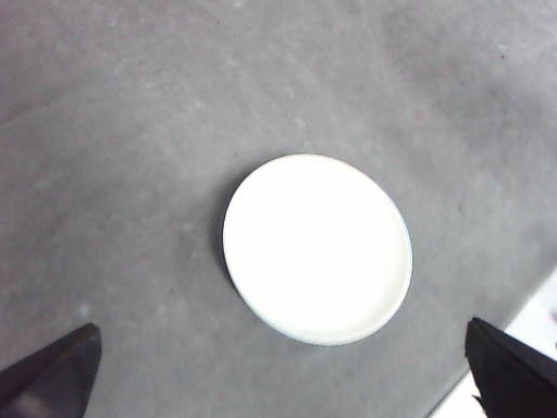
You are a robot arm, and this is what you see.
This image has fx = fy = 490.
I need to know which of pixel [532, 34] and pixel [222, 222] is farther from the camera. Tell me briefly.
pixel [532, 34]
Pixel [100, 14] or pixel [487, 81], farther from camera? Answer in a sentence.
Pixel [487, 81], it's more distant.
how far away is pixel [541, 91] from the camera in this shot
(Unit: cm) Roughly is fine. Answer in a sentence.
It's 69 centimeters away.
